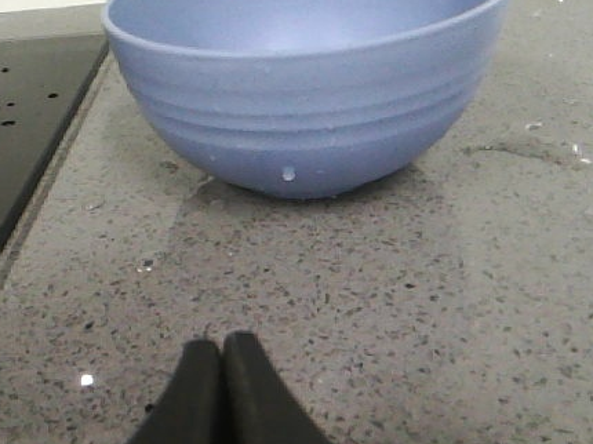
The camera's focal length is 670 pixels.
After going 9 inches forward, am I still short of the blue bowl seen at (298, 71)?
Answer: No.
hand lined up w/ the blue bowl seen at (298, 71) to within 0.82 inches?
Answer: No.
